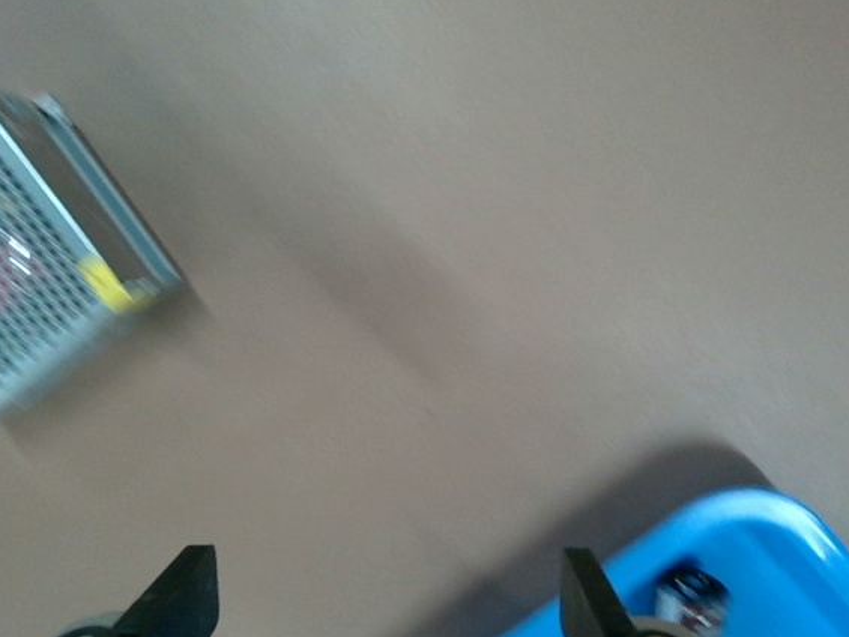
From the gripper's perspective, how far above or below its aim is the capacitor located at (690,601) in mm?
47 down
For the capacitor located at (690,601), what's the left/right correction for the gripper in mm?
122 to the right
